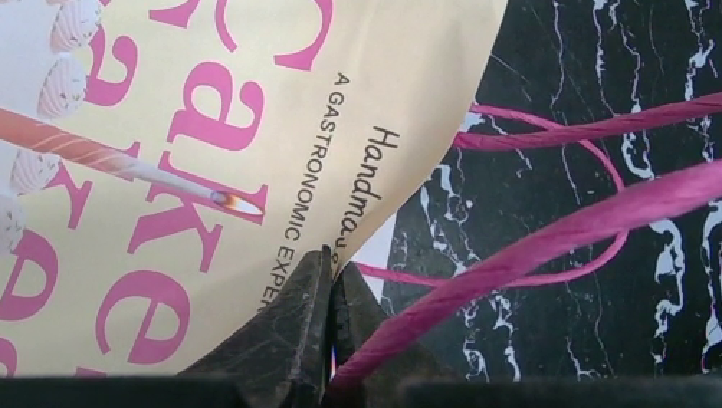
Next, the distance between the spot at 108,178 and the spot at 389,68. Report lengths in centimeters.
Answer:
7.2cm
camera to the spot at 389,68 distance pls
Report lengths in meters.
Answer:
0.149m
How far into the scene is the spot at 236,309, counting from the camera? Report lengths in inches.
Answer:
5.9in
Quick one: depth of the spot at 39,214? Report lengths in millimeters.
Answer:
143mm
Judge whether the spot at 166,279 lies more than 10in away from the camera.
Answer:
no
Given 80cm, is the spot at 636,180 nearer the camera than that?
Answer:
yes
